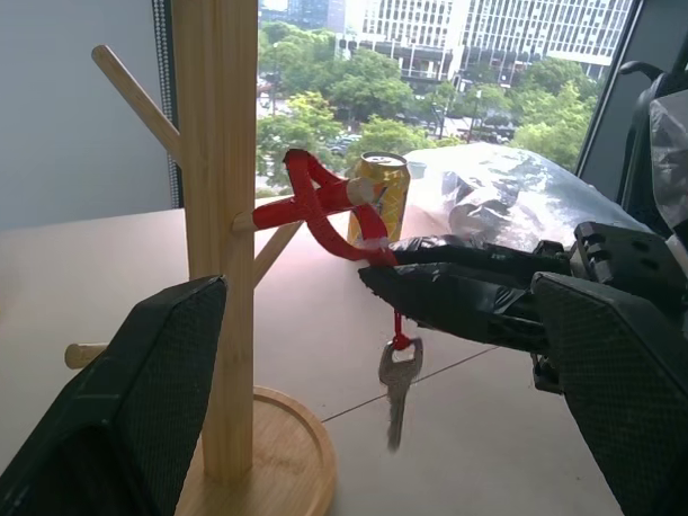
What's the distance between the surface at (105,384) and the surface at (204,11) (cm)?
They're about 12.6 centimetres apart.
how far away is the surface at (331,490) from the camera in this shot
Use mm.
Roughly 246 millimetres from the viewpoint.
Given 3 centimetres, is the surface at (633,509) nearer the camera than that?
no
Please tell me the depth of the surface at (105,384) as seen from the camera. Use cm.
The depth is 6.0 centimetres.
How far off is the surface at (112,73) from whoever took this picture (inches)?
7.5 inches from the camera.
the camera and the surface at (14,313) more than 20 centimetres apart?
yes
